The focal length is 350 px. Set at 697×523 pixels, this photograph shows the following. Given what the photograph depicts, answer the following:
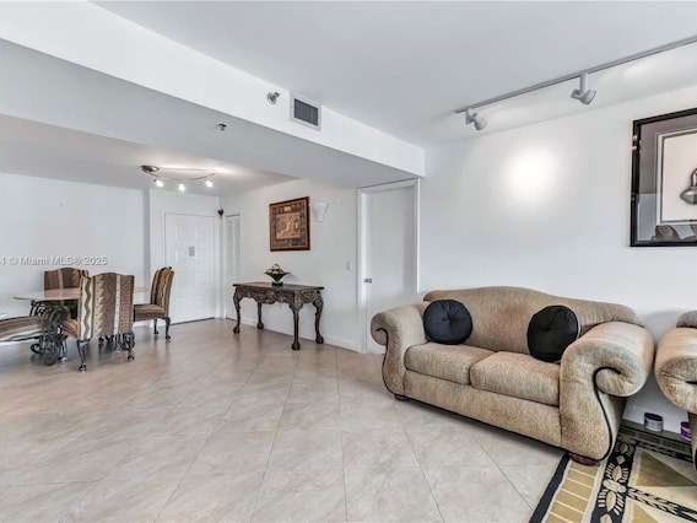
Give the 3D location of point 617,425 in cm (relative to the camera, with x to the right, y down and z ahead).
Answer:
(159, 97, 208)

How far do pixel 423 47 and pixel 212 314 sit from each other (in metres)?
5.90

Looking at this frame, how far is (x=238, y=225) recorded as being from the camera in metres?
6.21

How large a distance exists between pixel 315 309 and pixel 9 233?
4.27m

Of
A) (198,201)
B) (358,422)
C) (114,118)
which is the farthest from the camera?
(198,201)

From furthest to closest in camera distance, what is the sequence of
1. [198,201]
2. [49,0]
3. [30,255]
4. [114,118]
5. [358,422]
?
[198,201], [30,255], [358,422], [114,118], [49,0]

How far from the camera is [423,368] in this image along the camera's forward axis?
265 cm

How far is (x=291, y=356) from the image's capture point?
13.4 ft

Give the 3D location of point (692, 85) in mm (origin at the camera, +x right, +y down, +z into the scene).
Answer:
(2284, -1169, 2347)

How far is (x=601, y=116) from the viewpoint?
268 centimetres

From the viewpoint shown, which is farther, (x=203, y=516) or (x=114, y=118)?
(x=114, y=118)

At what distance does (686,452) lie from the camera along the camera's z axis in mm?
2143

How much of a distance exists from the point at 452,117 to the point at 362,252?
6.33 feet

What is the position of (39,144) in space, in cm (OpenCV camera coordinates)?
(-305, -116, 338)

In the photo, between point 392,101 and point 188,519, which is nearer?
point 188,519

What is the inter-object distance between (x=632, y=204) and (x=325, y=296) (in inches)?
132

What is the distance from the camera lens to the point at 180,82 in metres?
1.82

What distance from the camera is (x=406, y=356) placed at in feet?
9.08

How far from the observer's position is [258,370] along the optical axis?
358cm

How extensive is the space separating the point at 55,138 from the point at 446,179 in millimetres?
3778

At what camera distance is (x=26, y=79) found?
1.61 meters

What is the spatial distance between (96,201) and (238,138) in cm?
428

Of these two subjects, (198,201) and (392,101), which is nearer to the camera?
(392,101)
